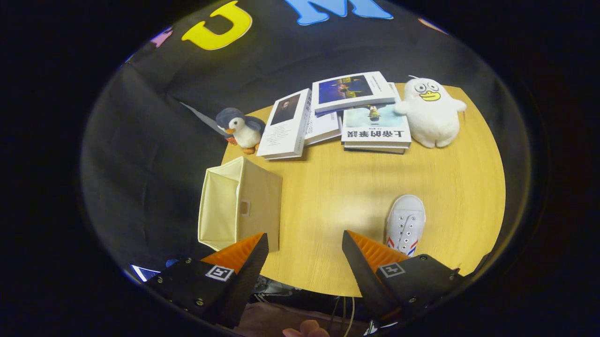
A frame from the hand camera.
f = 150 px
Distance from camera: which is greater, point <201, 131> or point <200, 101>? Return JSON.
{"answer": "point <201, 131>"}
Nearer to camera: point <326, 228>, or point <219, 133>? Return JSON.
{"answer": "point <326, 228>"}
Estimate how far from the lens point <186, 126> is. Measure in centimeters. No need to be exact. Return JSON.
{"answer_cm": 80}
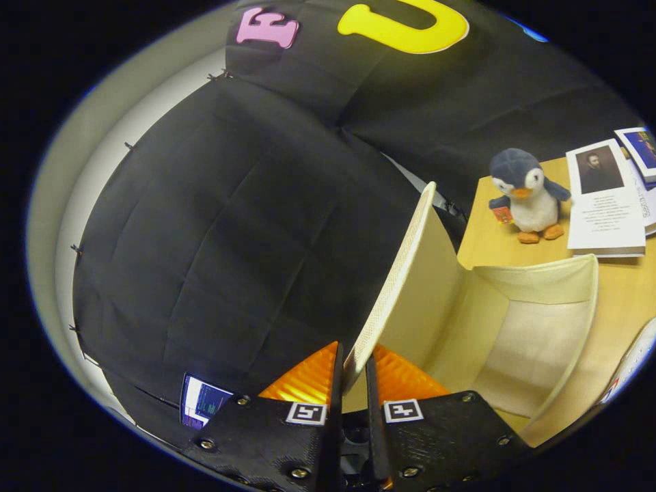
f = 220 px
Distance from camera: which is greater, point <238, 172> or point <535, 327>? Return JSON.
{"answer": "point <238, 172>"}
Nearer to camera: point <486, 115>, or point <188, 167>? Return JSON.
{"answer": "point <486, 115>"}
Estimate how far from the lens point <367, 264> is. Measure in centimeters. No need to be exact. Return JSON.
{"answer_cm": 90}
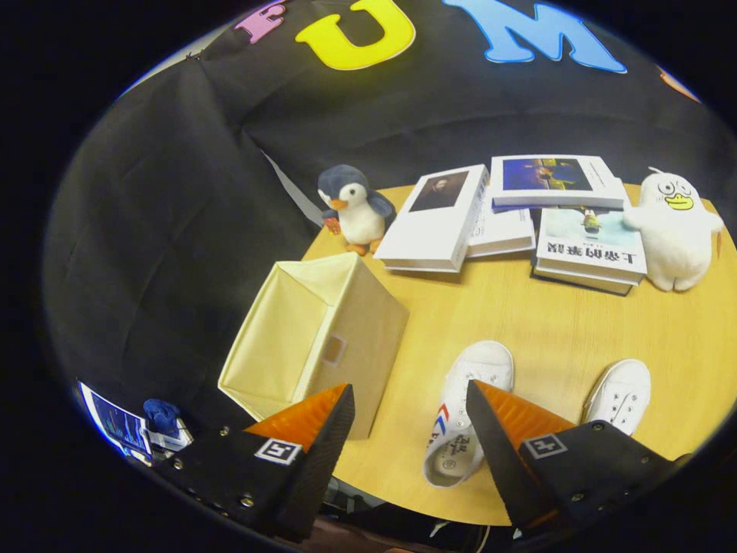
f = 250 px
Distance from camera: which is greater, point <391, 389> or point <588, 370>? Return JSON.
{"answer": "point <391, 389>"}
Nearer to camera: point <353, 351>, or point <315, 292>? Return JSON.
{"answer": "point <353, 351>"}
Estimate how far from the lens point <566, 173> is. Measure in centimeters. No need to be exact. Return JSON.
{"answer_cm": 31}
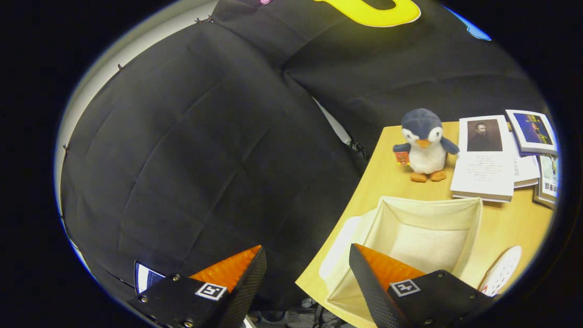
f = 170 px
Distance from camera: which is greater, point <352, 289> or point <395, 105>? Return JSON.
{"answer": "point <395, 105>"}
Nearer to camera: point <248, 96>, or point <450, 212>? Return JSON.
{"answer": "point <450, 212>"}
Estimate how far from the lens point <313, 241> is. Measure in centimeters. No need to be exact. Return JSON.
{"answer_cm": 96}
